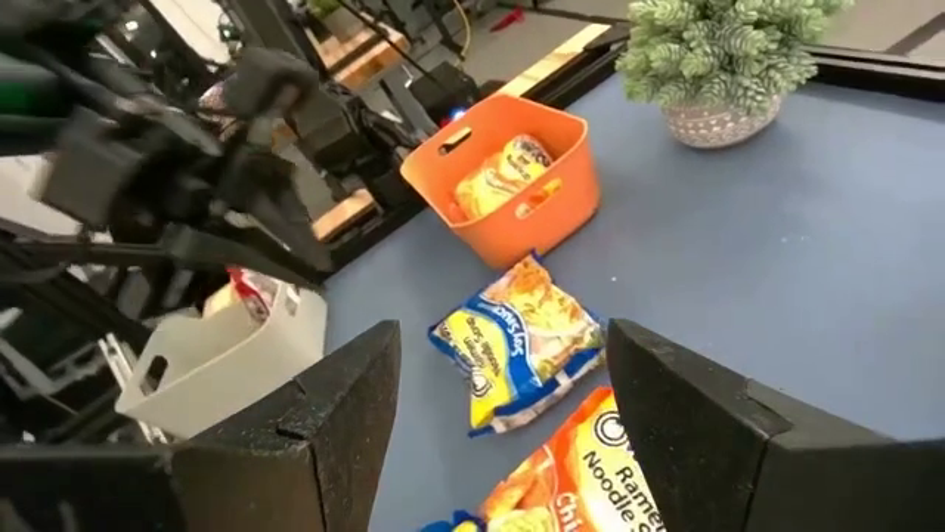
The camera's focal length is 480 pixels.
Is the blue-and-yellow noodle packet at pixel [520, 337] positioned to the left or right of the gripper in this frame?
Confirmed: right.
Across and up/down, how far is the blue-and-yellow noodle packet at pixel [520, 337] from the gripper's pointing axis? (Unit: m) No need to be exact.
Shift 0.02 m to the right and 0.11 m down.
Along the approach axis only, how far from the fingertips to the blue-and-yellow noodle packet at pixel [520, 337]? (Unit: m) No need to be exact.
Close to 0.20 m.
